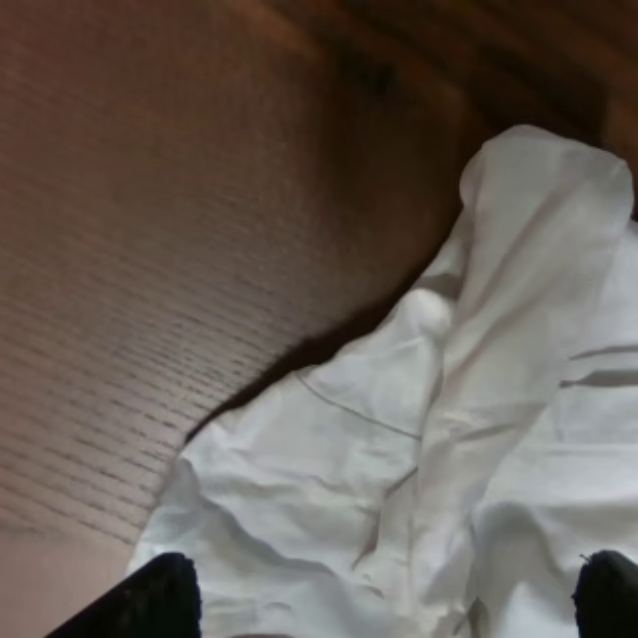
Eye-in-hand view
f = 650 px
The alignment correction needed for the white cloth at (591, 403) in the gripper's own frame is 6.6 centimetres right and 3.5 centimetres down.
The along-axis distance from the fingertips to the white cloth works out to 11.3 centimetres.
